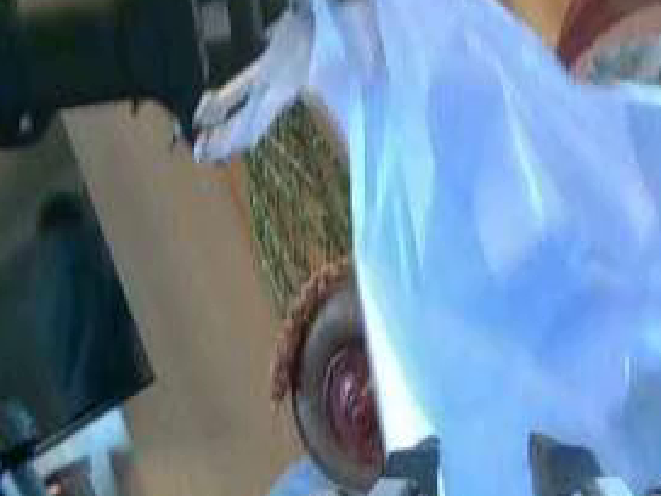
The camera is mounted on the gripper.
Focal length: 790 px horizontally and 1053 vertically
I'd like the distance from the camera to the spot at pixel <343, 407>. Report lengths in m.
The camera is separated from the spot at pixel <343, 407> by 1.155 metres.

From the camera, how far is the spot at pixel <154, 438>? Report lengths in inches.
The spot at pixel <154, 438> appears at a camera distance of 105.6 inches.

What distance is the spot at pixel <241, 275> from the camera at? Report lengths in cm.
From where the picture was taken, the spot at pixel <241, 275> is about 302.1 centimetres away.

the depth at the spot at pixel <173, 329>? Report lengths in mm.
The depth of the spot at pixel <173, 329> is 2801 millimetres.

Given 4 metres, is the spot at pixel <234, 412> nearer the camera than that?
Yes.

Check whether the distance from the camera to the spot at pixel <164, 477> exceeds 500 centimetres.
No.

